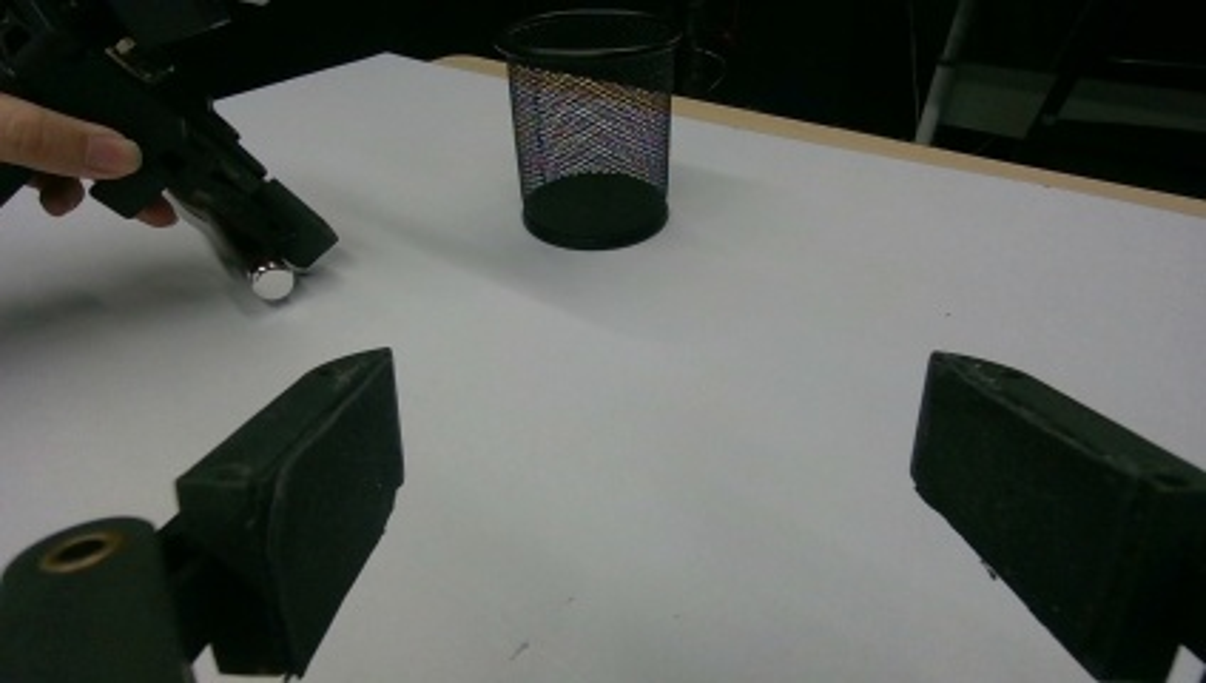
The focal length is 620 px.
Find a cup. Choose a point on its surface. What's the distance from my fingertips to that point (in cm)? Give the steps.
Where the fingertips would meet: at (650, 376), depth ≈ 11.2 cm
Cup: at (587, 55), depth ≈ 26.0 cm
Forward = object depth - fingertip depth = 26.0 - 11.2 = 14.8 cm
Right of the fingertips ≈ -1.5 cm
Down from the fingertips ≈ -12.7 cm
Straight-line distance = sqrt(forward^2 + right^2 + down^2) = sqrt(14.8^2 + (-1.5)^2 + (-12.7)^2) = 19.6 cm
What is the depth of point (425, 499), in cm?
20.5
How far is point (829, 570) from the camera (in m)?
0.182
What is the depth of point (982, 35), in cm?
133.4
